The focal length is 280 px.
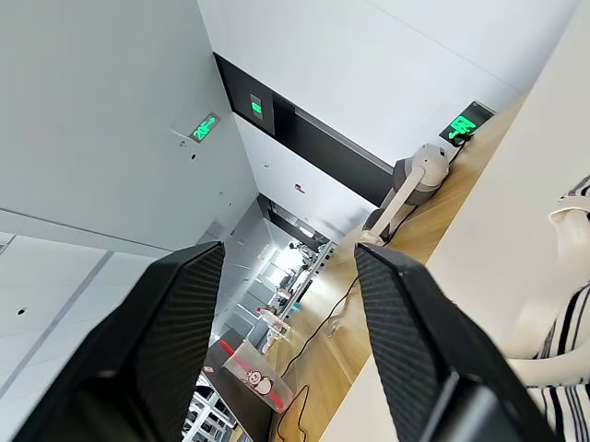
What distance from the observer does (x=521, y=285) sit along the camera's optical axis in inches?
9.48

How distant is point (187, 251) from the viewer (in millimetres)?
87

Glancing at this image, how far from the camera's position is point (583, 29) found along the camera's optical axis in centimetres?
44.9

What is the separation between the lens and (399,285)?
0.228ft

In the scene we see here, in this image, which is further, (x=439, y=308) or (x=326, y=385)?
(x=326, y=385)

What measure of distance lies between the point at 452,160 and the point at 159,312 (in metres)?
0.782

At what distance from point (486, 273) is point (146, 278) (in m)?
0.328

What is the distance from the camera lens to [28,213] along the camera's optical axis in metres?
1.774

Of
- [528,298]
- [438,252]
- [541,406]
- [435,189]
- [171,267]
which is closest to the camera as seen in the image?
[171,267]

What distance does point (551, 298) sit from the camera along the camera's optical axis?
0.657ft

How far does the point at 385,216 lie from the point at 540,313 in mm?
499

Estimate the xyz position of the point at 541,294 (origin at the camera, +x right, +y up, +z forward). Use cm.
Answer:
(18.9, -4.5, 21.4)

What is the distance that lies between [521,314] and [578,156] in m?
0.188

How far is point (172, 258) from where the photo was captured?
0.264 feet

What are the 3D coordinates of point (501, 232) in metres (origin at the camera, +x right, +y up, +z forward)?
(0.232, 0.004, 0.315)

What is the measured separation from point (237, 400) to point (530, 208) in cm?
63.2

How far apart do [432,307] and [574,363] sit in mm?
168

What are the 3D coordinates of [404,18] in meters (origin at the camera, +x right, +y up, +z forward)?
(0.475, 0.949, 1.218)

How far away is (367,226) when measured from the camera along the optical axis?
0.766 meters

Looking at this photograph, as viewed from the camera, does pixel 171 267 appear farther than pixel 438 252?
No

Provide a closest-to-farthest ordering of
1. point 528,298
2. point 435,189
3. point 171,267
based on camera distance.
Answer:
point 171,267 → point 528,298 → point 435,189

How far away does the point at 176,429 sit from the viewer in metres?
0.068

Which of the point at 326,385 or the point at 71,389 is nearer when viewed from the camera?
the point at 71,389
